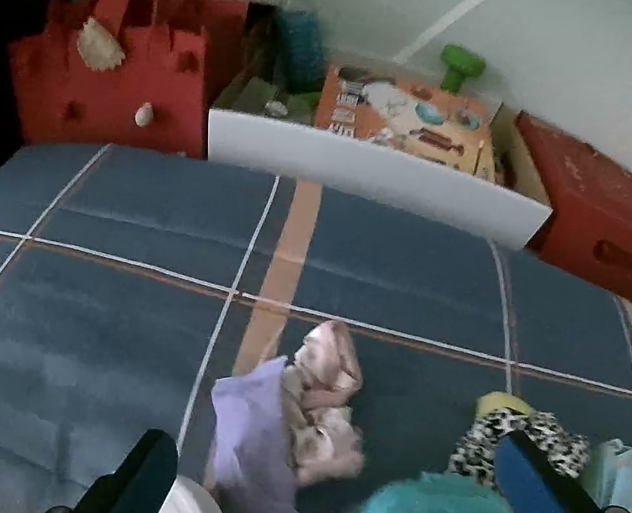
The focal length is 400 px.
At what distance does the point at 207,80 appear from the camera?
387 mm

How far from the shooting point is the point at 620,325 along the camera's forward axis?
0.38m

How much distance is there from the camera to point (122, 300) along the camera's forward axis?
0.899 feet

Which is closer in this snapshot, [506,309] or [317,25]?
[506,309]

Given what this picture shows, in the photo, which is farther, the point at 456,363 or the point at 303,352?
the point at 456,363

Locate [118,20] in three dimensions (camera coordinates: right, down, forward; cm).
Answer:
(-22.1, -27.8, 34.9)

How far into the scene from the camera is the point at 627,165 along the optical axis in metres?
0.64

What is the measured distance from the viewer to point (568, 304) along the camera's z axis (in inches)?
14.97

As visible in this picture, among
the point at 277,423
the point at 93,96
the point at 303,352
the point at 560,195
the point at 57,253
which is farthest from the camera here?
the point at 560,195

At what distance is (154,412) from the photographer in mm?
227

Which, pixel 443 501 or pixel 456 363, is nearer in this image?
pixel 443 501

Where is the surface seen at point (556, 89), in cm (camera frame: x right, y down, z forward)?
(43.1, -32.9, 58.7)

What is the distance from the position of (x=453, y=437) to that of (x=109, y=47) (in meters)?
0.52

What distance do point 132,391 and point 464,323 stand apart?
0.896 ft

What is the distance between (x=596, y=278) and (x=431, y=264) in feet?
1.18

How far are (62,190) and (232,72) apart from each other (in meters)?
0.25

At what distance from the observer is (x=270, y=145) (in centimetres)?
42.6

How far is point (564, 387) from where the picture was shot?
0.30 metres

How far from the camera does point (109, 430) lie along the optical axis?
213 millimetres

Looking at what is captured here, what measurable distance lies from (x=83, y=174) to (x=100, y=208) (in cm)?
6.5

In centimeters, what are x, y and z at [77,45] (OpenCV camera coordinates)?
(-27.6, -26.2, 35.5)

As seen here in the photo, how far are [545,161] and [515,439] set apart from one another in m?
0.56

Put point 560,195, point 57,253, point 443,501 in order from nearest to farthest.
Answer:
point 443,501 < point 57,253 < point 560,195
